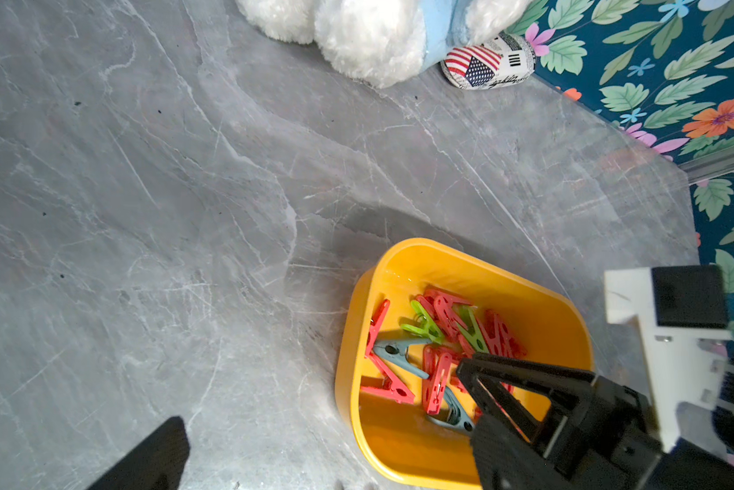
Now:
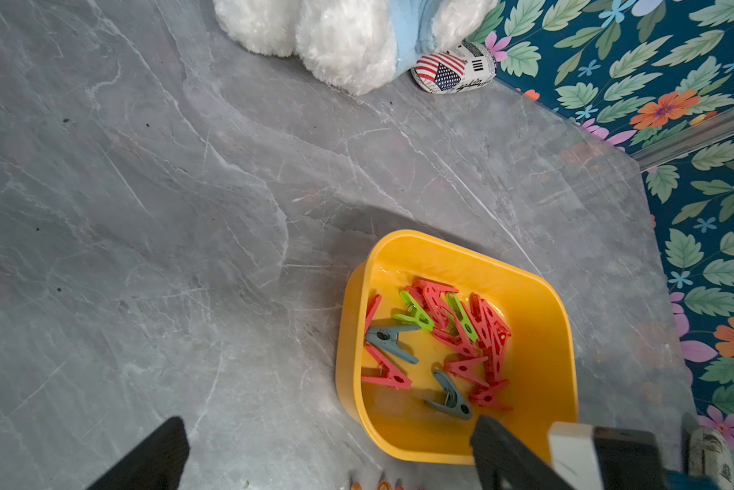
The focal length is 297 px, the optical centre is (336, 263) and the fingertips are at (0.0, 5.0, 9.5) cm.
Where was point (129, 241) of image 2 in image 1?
[134, 231]
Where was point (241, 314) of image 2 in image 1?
[243, 313]
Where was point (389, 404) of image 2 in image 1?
[388, 417]
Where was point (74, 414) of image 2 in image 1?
[70, 402]
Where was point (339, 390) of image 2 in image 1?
[338, 398]
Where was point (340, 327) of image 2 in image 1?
[343, 333]
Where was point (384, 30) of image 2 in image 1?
[411, 20]
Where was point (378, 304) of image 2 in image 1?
[386, 312]
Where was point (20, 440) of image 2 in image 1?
[17, 423]
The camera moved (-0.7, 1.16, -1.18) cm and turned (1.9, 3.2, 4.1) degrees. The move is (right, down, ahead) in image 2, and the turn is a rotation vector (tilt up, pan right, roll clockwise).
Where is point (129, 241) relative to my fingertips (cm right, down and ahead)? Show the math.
Match in image 1: (134, 231)
Lens distortion: small
With the camera's turn undone = (134, 231) rotated by (-1.9, -3.2, -4.1) degrees = (108, 255)
Parallax in x = 108 − 129 = -21 px
Pixels from centre = 108 − 336 = -228 px
Depth = (focal length × move right − pixels from centre × move ahead) / parallax = (297 × (-0.7) − (-228) × (-1.18)) / (-21) = (-207.9 − 269.04) / (-21) = -476.94 / (-21) = 22.7 cm
Right of the camera = (x − centre x) × depth / focal length = (129 − 336) × 22.7 / 297 = -15.8 cm
Down from the camera = (y − centre y) × depth / focal length = (241 − 263) × 22.7 / 297 = -1.7 cm
From the fingertips = (right, down, depth) − fingertips = (-15.8, -1.7, 22.7) − (0.0, 5.0, 9.5) = (-15.8, -6.7, 13.2) cm
Would the fingertips close on that exact spot? no
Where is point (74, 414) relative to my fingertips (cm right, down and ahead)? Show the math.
Match in image 1: (70, 402)
Lens distortion: small
With the camera's turn undone = (70, 402) rotated by (-1.9, -3.2, -4.1) degrees = (45, 443)
Parallax in x = 45 − 74 = -29 px
Pixels from centre = 45 − 336 = -291 px
Depth = (focal length × move right − pixels from centre × move ahead) / parallax = (297 × (-0.7) − (-291) × (-1.18)) / (-29) = (-207.9 − 343.38) / (-29) = -551.28 / (-29) = 19.0 cm
Right of the camera ≈ -16.8 cm
Down from the camera ≈ 9.0 cm
From the fingertips = (right, down, depth) − fingertips = (-16.8, 9.0, 19.0) − (0.0, 5.0, 9.5) = (-16.8, 4.0, 9.5) cm
Would the fingertips close on that exact spot? no
